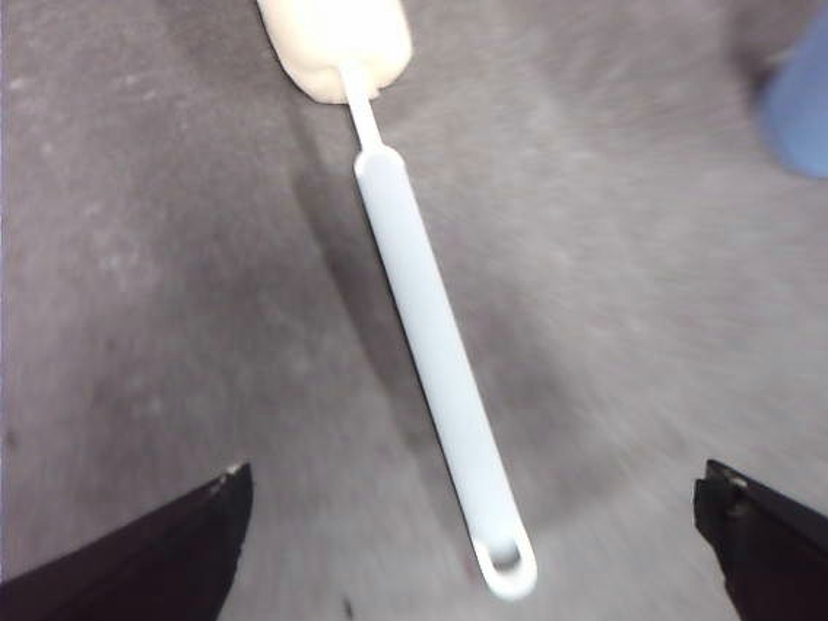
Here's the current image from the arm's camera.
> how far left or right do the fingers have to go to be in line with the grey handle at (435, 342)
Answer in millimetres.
15mm to the left
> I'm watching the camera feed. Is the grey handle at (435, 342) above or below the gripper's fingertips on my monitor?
above
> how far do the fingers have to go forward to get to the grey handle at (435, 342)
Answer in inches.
4.2in
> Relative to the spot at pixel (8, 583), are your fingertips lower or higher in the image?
higher
